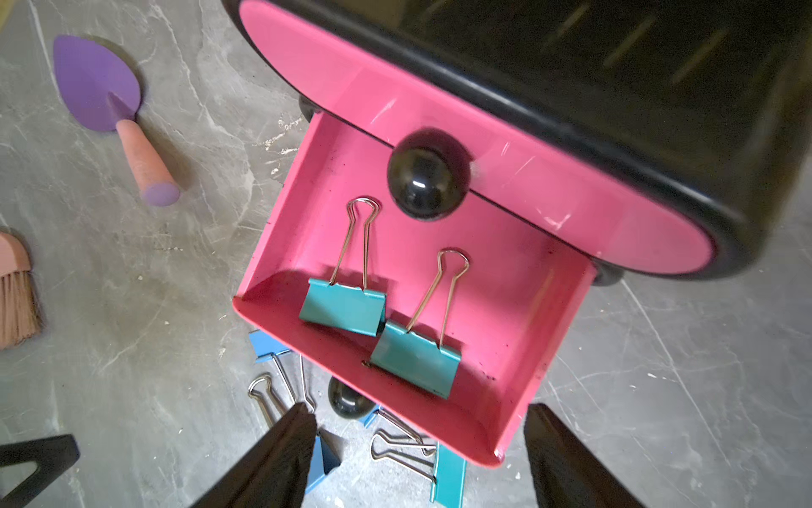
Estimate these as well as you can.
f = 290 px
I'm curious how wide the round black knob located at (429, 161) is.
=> Roughly 1.1 inches
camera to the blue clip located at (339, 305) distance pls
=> Roughly 7.0 inches
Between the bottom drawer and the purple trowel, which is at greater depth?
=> The purple trowel
